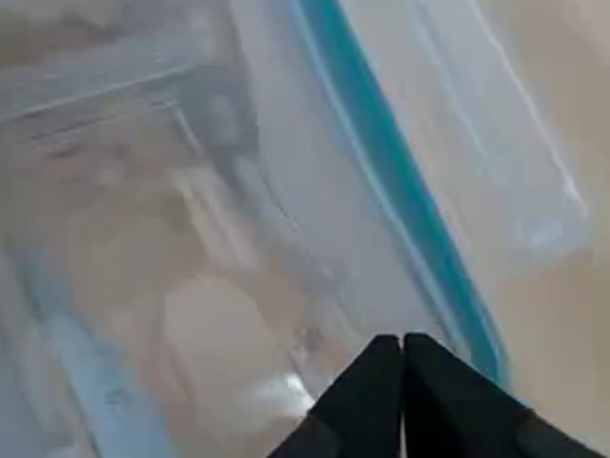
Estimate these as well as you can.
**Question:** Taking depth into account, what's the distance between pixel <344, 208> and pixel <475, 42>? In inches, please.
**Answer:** About 3.2in.

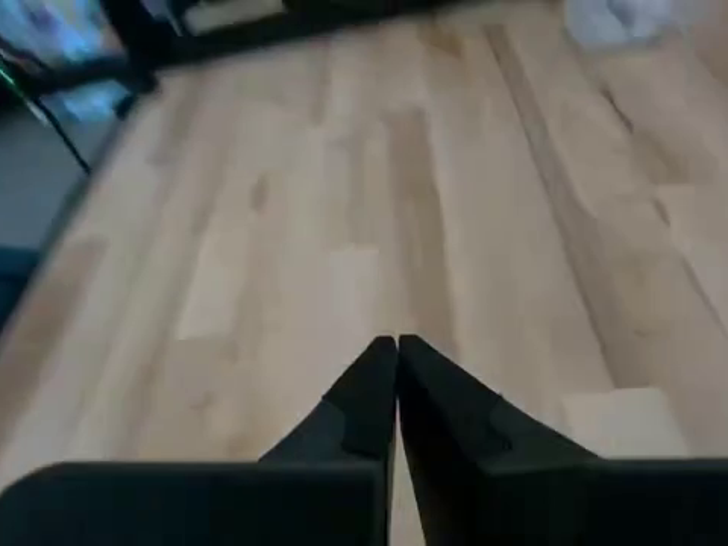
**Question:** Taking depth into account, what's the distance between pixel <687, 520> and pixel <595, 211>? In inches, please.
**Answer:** About 11.6in.

